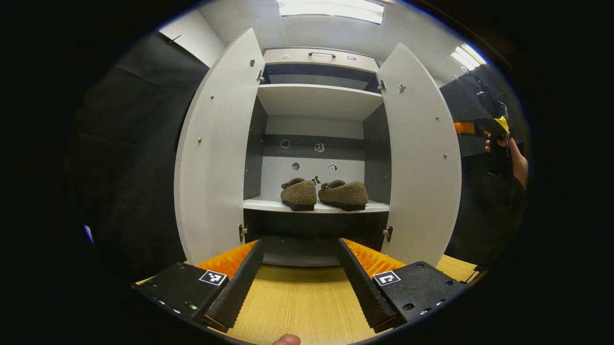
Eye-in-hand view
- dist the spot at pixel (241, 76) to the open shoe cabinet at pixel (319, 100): 33.1 cm.
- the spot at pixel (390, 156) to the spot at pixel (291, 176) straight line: 43.3 cm.
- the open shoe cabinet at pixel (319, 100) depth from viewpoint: 53.8 cm.
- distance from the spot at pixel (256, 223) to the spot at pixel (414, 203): 58.9 cm.
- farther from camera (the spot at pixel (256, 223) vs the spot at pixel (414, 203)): The spot at pixel (256, 223).
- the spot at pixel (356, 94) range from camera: 46.5 cm.
